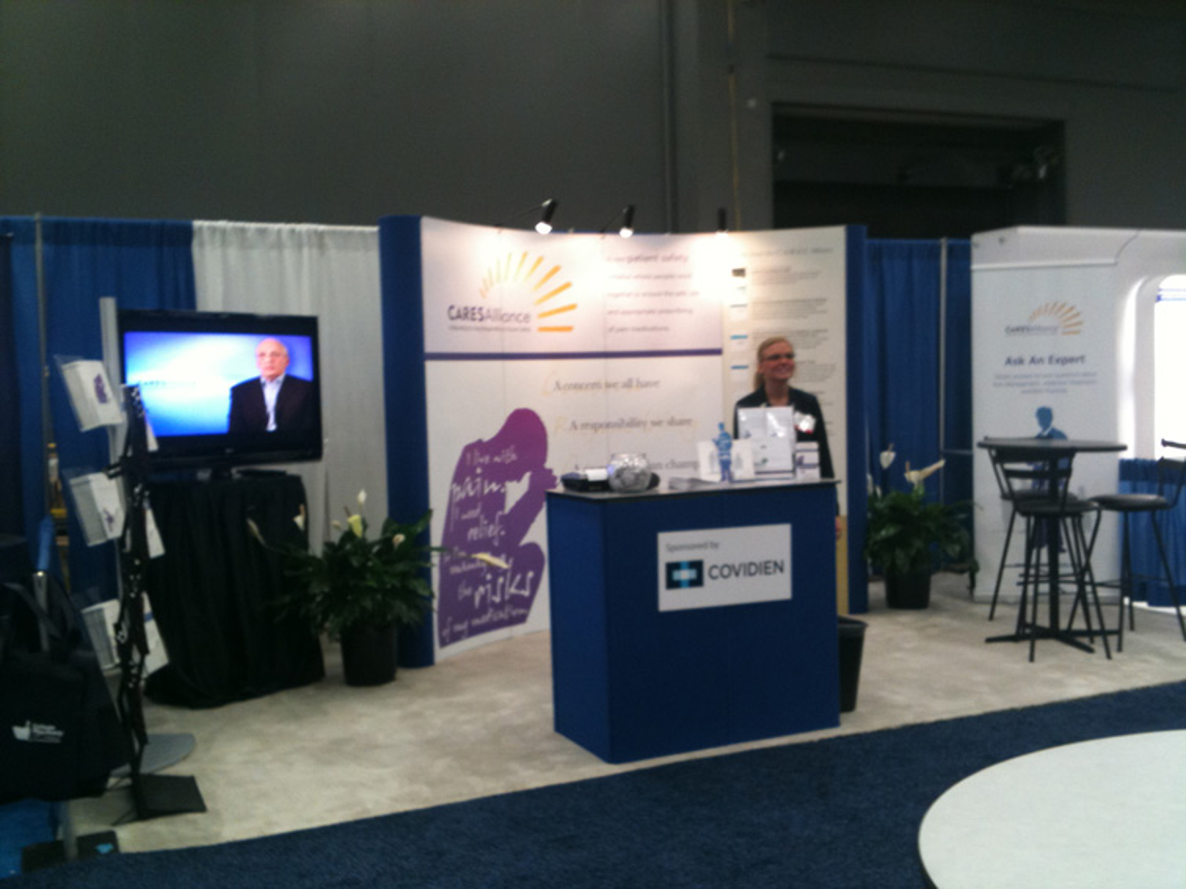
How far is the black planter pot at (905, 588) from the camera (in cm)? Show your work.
Endpoints: (884, 587), (931, 587)
Physical span: about 27.2 cm
Span in pixels = 931 - 884 = 47 px
Focal length: about 1080 px
Depth = focal length * physical span / span in pixels = 1080 * 27.2 / 47 = 625.0 cm
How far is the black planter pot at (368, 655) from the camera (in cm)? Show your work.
Endpoints: (368, 625), (368, 687)
Physical span: about 28.4 cm
Span in pixels = 687 - 625 = 62 px
Depth = focal length * physical span / span in pixels = 1080 * 28.4 / 62 = 494.7 cm
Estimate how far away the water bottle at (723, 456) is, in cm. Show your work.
Endpoints: (722, 423), (722, 481)
Physical span: about 22.3 cm
Span in pixels = 481 - 423 = 58 px
Depth = focal length * physical span / span in pixels = 1080 * 22.3 / 58 = 415.2 cm
